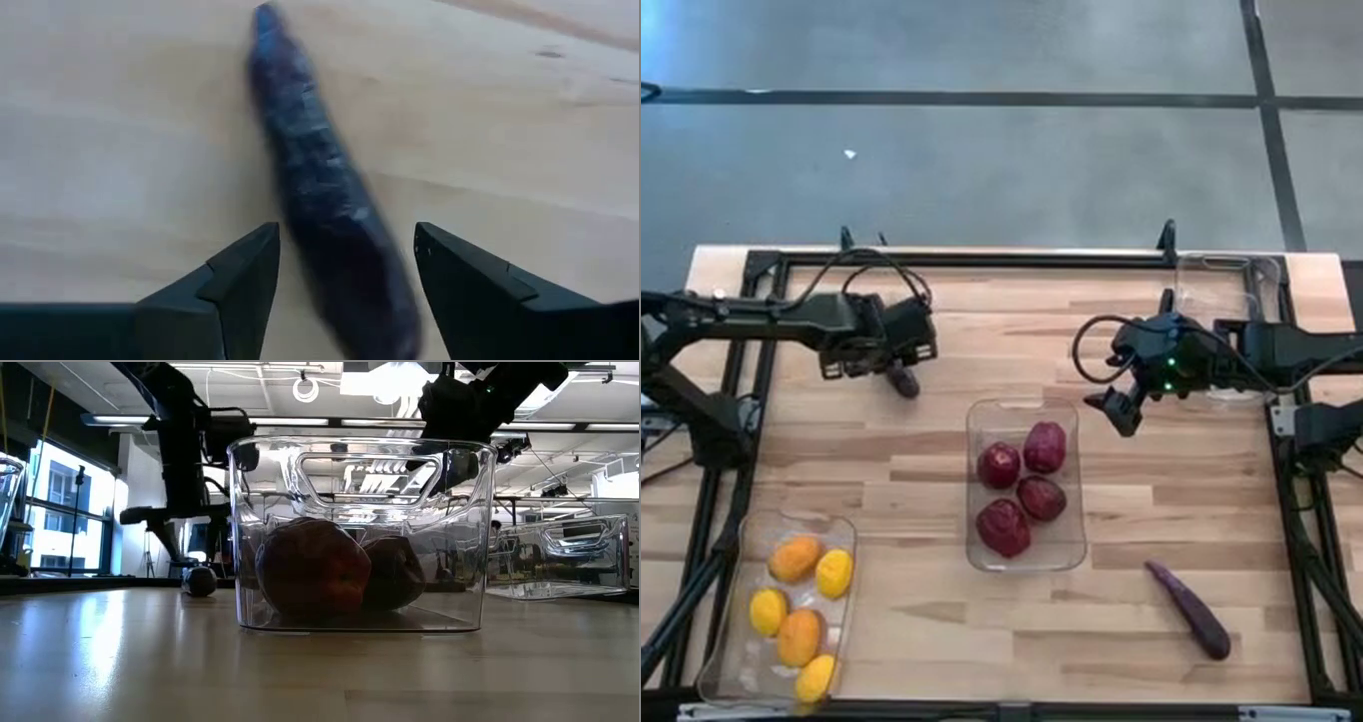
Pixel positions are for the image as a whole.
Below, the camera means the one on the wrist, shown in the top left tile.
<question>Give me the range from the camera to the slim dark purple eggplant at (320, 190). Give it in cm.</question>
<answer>About 12.5 centimeters</answer>
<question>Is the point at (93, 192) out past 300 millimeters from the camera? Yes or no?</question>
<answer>No</answer>
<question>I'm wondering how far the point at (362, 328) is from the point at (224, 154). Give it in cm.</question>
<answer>About 9.7 centimeters</answer>
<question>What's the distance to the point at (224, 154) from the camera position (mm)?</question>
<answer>About 151 millimeters</answer>
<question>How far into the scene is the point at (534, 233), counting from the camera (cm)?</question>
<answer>About 17.4 centimeters</answer>
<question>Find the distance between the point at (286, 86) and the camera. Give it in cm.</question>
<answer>About 12.9 centimeters</answer>
